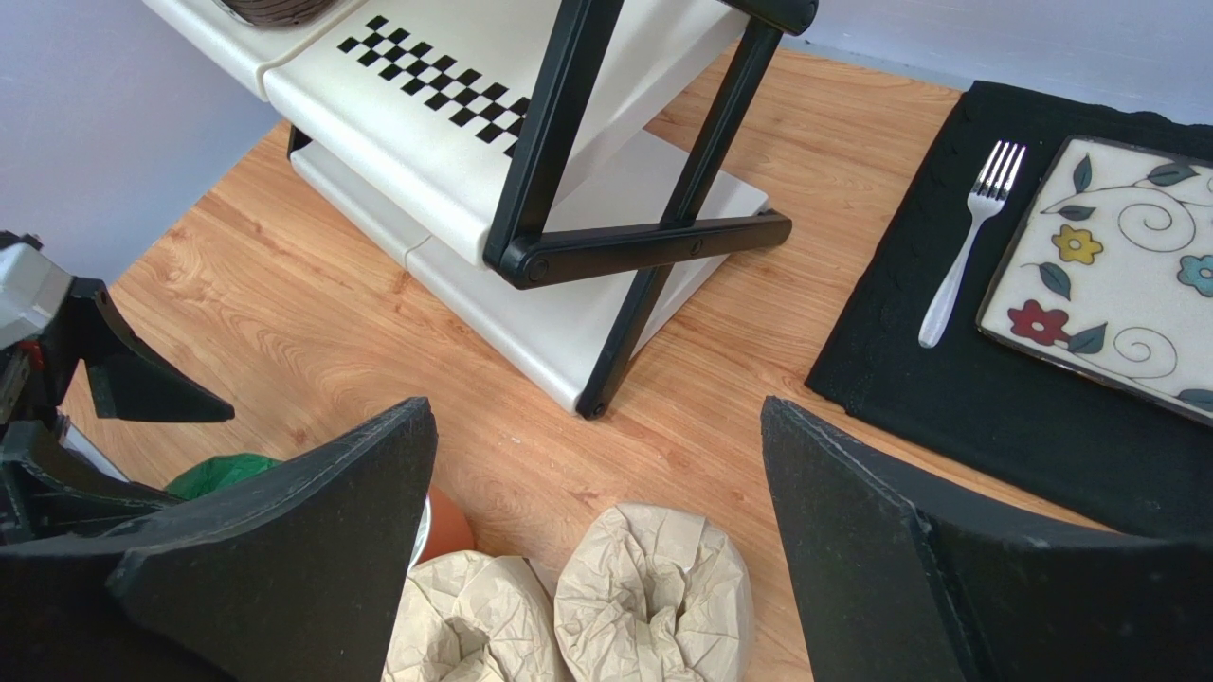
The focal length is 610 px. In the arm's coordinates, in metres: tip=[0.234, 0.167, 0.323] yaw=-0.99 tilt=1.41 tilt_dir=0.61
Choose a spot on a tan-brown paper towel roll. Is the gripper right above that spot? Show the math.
Tan-brown paper towel roll: at (655, 602)
Spot straight below the gripper: (666, 558)
Offset right in the image ≈ -0.009 m
Offset up in the image ≈ -0.018 m
Image right, in the arm's axes = (cos(yaw), sin(yaw)) = (cos(-0.99), sin(-0.99)) = (0.549, -0.836)
Image up, in the arm's axes = (-sin(yaw), cos(yaw)) = (0.836, 0.549)
Move = offset right · image right + offset up · image up = -0.009 · (0.549, -0.836) + (-0.018) · (0.836, 0.549) = (-0.020, -0.002) m
New position = tip + move = (0.234, 0.167) + (-0.020, -0.002) = (0.214, 0.165) m
Length of the move = √((-0.020)² + (-0.002)²) = 0.02010 m
Lined up (within 0.02 m)? 0.02010 ≥ 0.02, so no
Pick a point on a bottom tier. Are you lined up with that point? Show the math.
Bottom tier: at (545, 325)
Spot straight below the gripper: (666, 558)
Offset right in the image ≈ -0.096 m
Offset up in the image ≈ 0.204 m
Image right, in the arm's axes = (cos(yaw), sin(yaw)) = (cos(-0.99), sin(-0.99)) = (0.549, -0.836)
Image up, in the arm's axes = (-sin(yaw), cos(yaw)) = (0.836, 0.549)
Move = offset right · image right + offset up · image up = -0.096 · (0.549, -0.836) + 0.204 · (0.836, 0.549) = (0.118, 0.192) m
New position = tip + move = (0.234, 0.167) + (0.118, 0.192) = (0.352, 0.359) m
Length of the move = √(0.118² + 0.192²) = 0.225 m
Lined up (within 0.02 m)? 0.225 ≥ 0.02, so no
